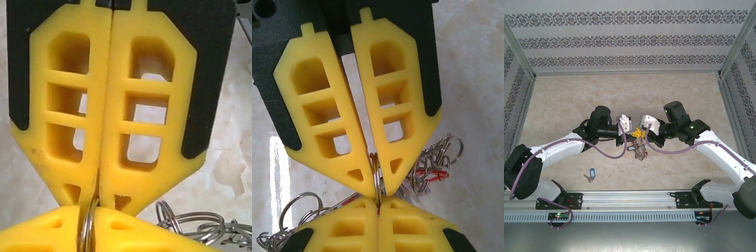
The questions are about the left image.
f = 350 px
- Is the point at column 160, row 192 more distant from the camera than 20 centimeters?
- nope
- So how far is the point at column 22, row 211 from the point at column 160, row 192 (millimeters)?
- about 240 millimeters
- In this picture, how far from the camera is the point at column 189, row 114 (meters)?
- about 0.085 meters
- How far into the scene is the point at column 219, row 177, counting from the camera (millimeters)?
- about 327 millimeters
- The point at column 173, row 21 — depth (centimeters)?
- about 7.8 centimeters
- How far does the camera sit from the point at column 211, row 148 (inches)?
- about 13.7 inches
